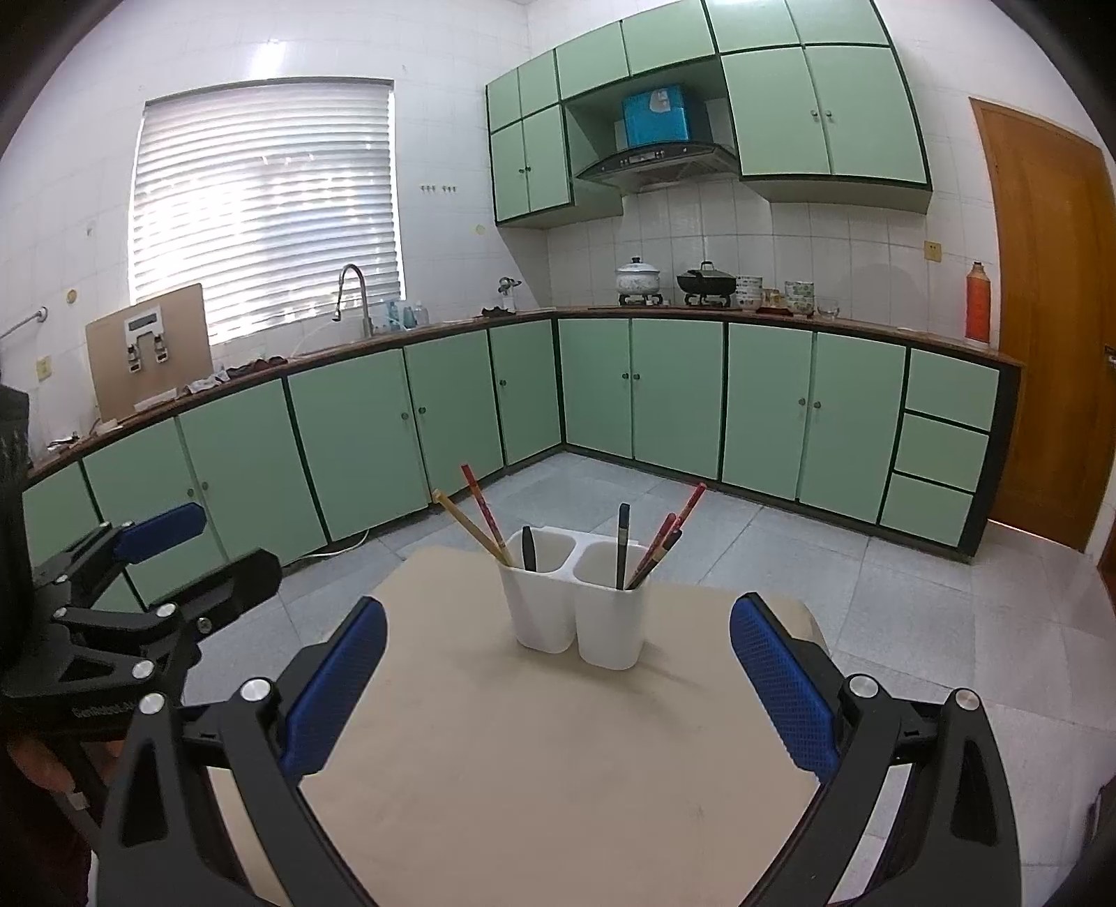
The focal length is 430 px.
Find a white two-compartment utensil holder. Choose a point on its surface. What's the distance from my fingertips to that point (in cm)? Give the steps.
Where the fingertips would meet: at (561, 593), depth ≈ 12.9 cm
White two-compartment utensil holder: at (571, 590), depth ≈ 38.7 cm
Forward = object depth − fingertip depth = 38.7 − 12.9 = 25.8 cm
Right of the fingertips ≈ 1.1 cm
Down from the fingertips ≈ 7.0 cm
Straight-line distance = √(forward² + right² + down²) = √(25.8² + 1.1² + 7.0²) = 26.8 cm
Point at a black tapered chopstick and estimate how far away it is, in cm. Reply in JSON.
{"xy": [529, 536], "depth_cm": 45.9}
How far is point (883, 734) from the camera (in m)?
0.05
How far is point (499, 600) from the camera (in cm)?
54.0
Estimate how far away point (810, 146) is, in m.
1.04
